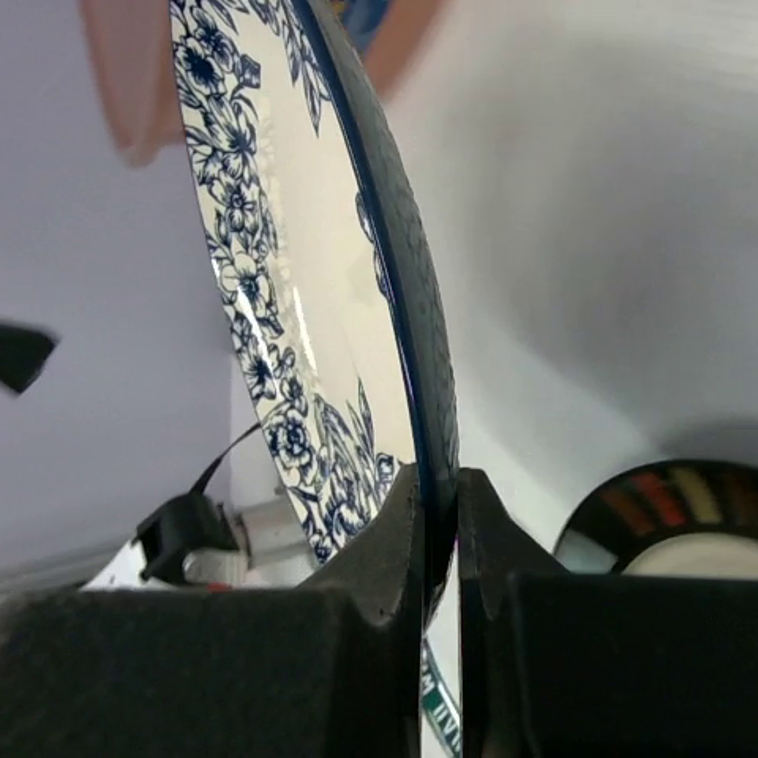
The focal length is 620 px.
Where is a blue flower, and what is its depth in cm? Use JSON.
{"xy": [286, 430], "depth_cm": 27.4}
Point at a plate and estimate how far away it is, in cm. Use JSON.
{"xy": [318, 248], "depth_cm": 20.0}
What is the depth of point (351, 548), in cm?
9.3
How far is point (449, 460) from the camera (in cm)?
12.3
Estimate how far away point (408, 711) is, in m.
0.061
